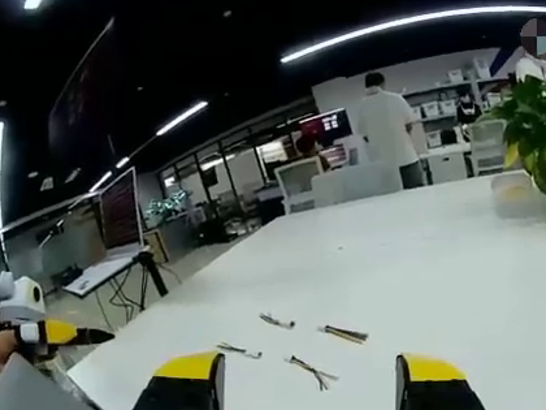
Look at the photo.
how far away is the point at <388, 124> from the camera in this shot ~2.32 meters
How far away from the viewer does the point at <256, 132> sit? ~5.54 meters
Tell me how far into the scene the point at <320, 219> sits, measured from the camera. ~1.07 meters
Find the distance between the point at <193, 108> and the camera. ~4.52 meters
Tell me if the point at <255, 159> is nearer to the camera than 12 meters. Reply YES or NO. YES
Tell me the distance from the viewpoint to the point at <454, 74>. ~4.02 meters
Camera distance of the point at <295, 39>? ~3.48 meters
